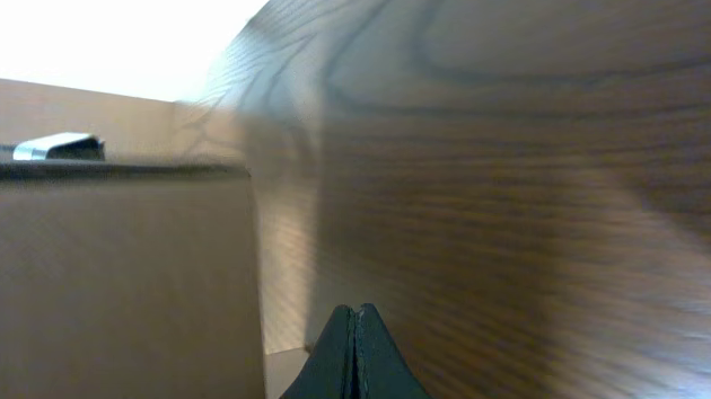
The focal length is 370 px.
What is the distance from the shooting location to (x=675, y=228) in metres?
0.100

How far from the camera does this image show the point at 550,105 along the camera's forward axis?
0.128m

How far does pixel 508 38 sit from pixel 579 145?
0.168ft

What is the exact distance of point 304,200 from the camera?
0.282m

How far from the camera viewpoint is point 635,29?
10.7 cm

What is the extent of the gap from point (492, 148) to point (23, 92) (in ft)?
2.801

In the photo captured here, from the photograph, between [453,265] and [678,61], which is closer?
[678,61]

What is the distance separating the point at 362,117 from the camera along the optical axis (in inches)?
8.64

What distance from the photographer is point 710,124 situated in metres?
0.095

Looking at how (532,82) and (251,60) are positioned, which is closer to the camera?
(532,82)

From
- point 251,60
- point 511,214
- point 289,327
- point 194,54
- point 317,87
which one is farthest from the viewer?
point 194,54

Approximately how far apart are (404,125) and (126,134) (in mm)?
772

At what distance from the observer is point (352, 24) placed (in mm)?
228

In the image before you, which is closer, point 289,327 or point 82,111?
point 289,327

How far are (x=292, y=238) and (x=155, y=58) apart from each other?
0.469 m

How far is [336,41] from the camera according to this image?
0.797ft

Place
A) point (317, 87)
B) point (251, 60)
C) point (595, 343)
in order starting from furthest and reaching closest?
point (251, 60) > point (317, 87) > point (595, 343)

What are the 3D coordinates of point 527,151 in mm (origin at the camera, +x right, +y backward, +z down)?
(63, -135, -18)

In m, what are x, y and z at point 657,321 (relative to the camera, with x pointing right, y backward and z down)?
(0.085, -0.103, 0.034)

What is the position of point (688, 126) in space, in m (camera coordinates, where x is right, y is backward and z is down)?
(0.089, -0.098, -0.019)

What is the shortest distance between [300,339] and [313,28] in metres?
0.239

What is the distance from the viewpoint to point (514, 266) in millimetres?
139

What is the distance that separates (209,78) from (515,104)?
0.507 metres
